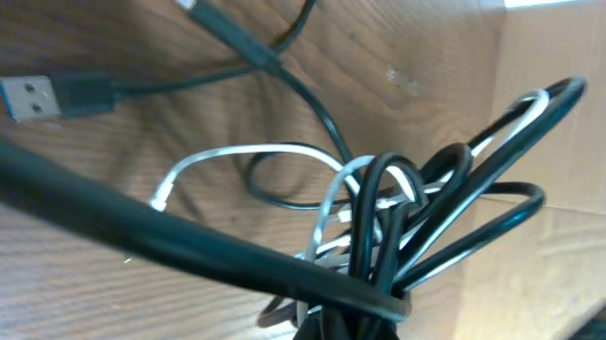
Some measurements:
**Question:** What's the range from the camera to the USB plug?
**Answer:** 131 mm

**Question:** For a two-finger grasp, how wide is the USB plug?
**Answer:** 14 mm

